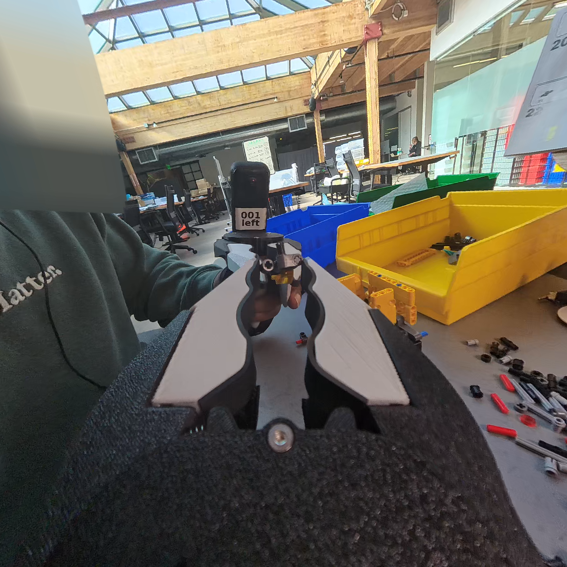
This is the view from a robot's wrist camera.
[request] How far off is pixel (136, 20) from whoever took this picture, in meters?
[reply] 4.37
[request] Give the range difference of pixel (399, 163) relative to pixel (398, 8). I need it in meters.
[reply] -1.31
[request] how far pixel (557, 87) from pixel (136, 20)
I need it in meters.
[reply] 6.89
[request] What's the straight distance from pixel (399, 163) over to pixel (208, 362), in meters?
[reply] 3.49
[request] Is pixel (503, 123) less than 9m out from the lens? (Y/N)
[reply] Y
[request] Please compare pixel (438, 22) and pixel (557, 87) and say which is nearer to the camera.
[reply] pixel (557, 87)
